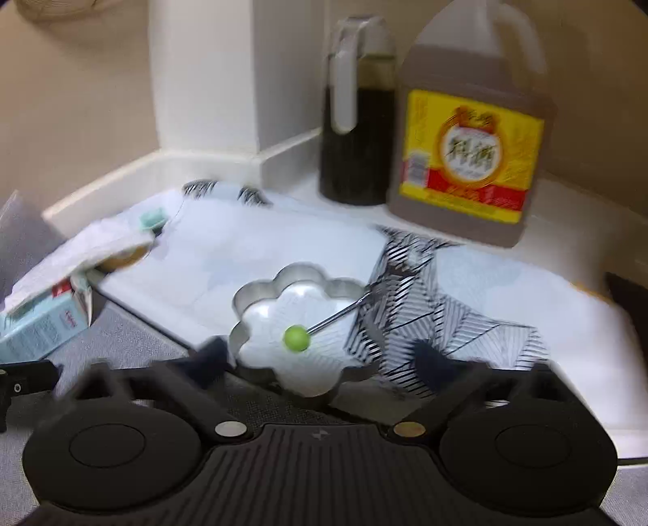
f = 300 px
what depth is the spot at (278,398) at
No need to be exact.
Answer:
About 13 centimetres
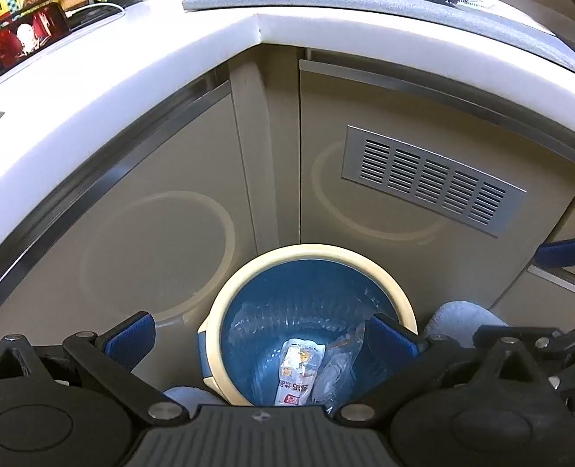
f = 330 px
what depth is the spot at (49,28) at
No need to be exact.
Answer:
About 37 centimetres
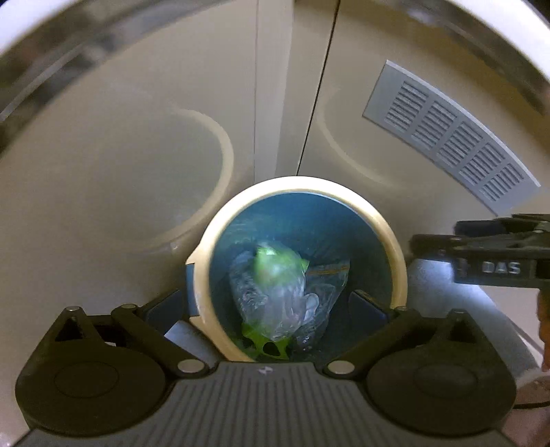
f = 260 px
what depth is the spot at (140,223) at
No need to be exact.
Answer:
About 23 centimetres
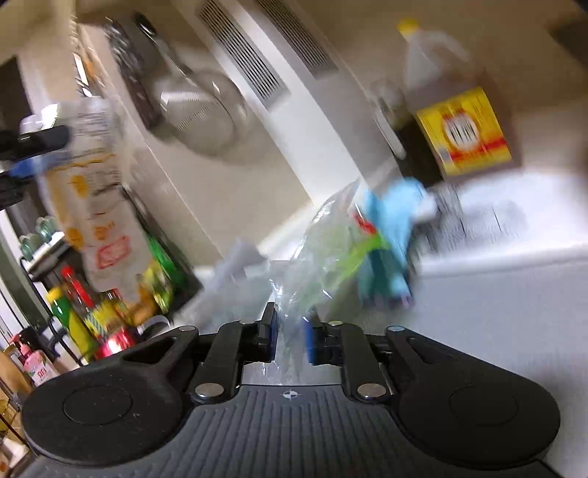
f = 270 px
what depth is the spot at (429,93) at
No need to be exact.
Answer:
About 30 centimetres
